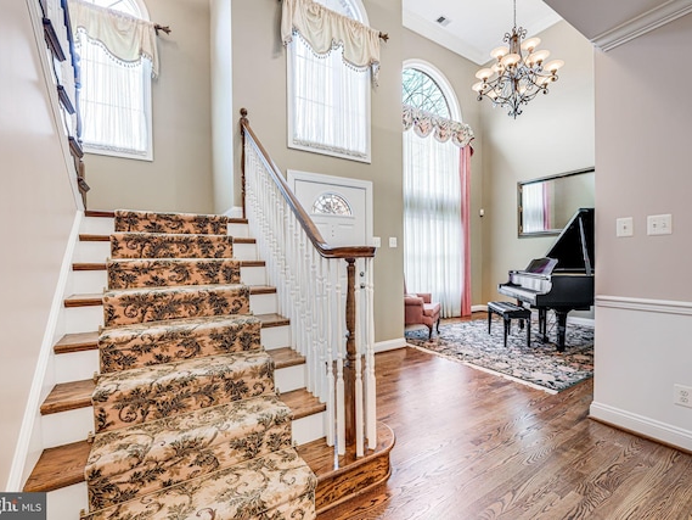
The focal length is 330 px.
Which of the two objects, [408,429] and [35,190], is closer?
[35,190]

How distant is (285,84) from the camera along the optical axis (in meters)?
3.59

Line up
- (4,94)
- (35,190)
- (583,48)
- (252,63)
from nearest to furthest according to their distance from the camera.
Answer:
(4,94) < (35,190) < (252,63) < (583,48)

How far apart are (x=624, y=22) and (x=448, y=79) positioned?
4.62m

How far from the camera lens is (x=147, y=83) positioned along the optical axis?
12.1 ft

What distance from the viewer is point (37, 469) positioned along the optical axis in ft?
4.33

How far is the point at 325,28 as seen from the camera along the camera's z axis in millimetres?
3683

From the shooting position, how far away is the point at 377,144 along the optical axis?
13.8 feet

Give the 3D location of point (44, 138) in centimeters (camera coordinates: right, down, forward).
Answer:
(-153, -62, 171)

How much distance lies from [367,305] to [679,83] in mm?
2265

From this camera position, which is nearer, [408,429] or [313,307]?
[313,307]

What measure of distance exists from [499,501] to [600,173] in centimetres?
216

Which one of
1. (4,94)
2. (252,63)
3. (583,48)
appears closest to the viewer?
(4,94)

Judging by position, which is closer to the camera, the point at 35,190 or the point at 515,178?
the point at 35,190

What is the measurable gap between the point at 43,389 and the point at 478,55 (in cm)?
793

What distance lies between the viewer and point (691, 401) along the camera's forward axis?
191cm

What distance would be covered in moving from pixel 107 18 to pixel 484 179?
6.33m

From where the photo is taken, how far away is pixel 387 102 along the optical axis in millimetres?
4258

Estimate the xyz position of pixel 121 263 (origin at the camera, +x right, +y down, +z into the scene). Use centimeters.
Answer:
(-148, 2, 221)

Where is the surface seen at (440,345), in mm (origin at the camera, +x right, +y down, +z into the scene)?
(1230, 1103, 4280)

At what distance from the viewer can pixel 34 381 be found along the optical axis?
1.41 m

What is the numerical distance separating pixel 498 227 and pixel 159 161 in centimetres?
589

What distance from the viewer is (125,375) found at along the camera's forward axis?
171cm
